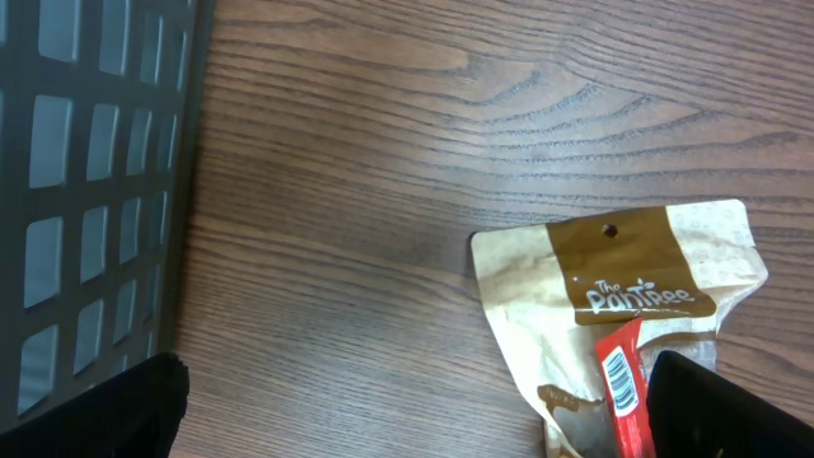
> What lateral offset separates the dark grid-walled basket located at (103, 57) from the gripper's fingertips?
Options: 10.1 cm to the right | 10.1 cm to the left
10.1 cm to the left
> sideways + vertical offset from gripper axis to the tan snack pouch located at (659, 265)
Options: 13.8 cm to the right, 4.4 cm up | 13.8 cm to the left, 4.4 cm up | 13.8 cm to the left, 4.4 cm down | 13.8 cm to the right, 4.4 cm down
13.8 cm to the right, 4.4 cm down
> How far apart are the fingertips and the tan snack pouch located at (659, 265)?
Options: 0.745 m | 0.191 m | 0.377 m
0.191 m
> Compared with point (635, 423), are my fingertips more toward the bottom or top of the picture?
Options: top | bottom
top
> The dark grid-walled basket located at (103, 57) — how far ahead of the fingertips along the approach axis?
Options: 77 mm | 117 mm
77 mm
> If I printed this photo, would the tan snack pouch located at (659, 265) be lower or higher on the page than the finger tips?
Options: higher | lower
higher
